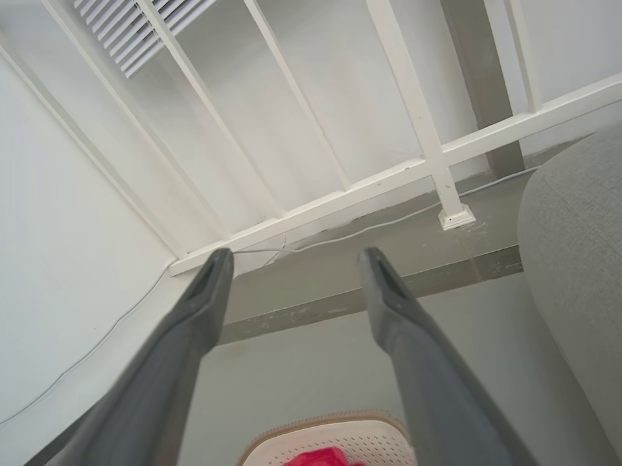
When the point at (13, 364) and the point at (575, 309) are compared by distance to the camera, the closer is the point at (575, 309).
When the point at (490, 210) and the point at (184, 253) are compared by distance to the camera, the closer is the point at (490, 210).
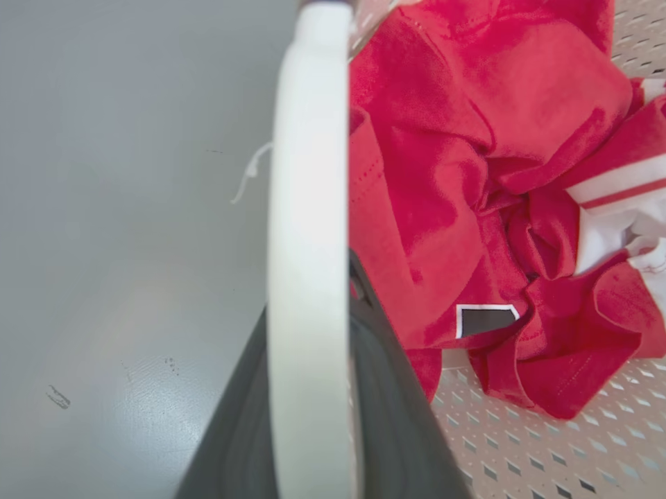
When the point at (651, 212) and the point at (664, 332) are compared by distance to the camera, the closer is the point at (651, 212).
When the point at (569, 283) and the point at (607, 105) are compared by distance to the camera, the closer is the point at (607, 105).
